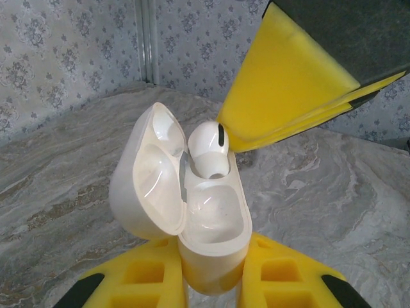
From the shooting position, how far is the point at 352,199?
0.402 m

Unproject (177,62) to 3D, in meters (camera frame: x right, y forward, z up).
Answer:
(-0.093, 0.752, 0.275)

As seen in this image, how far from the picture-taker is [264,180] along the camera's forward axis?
0.425 m

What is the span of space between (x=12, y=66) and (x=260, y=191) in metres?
0.494

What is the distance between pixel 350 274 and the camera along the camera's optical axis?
0.299 meters

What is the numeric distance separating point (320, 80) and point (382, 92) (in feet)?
2.050

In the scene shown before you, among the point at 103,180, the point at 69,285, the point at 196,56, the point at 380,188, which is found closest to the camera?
the point at 69,285

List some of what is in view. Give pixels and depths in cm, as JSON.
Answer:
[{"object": "white bud", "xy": [206, 149], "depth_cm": 9.0}, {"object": "white case", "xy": [211, 218], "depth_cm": 7.6}]

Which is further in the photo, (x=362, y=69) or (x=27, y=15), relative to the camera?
(x=27, y=15)

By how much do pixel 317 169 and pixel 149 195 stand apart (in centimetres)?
45.0

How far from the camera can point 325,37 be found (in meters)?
0.069

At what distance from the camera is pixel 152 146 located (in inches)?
3.05

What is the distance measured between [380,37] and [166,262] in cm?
8.5

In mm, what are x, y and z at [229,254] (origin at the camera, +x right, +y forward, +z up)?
(5, 63, -25)

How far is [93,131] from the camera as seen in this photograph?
508mm

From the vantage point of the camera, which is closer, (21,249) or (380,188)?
(21,249)

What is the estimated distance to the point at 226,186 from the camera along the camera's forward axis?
8.4cm

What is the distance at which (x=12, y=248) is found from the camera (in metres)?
0.295
